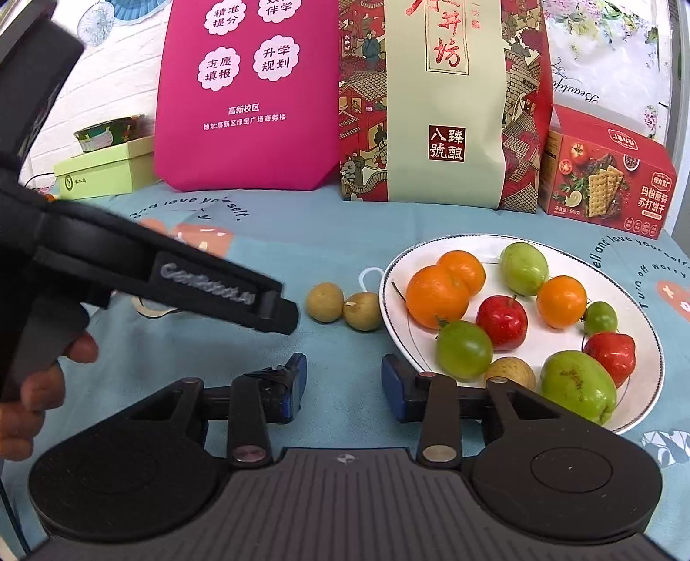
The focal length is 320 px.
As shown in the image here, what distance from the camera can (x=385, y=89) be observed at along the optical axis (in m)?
0.31

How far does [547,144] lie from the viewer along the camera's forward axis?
1.097ft

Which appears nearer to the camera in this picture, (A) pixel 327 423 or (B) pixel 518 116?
(A) pixel 327 423

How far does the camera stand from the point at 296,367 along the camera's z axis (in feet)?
0.38

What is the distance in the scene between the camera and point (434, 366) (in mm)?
162

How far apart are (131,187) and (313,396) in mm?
503

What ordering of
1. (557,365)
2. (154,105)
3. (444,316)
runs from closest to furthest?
(557,365), (444,316), (154,105)

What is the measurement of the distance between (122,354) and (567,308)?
284mm

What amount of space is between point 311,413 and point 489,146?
0.32 m

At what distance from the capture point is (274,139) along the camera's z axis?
1.263 feet

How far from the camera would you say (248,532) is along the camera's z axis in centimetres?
3.6

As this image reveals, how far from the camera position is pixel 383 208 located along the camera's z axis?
0.37 meters

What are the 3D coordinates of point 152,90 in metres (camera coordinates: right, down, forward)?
(-0.400, -0.394, 0.501)

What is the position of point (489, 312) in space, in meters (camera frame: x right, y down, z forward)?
(0.081, 0.018, 0.169)

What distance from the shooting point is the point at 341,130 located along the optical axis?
0.35 m

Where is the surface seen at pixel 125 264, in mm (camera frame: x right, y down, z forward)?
(-56, -4, 69)

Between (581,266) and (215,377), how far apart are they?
282mm

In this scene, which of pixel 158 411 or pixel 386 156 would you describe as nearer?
pixel 158 411

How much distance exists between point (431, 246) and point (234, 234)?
6.73 inches

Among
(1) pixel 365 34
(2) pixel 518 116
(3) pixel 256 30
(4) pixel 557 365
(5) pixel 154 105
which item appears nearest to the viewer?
(4) pixel 557 365

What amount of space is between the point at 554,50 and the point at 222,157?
0.55 meters

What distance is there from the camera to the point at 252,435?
0.204 feet
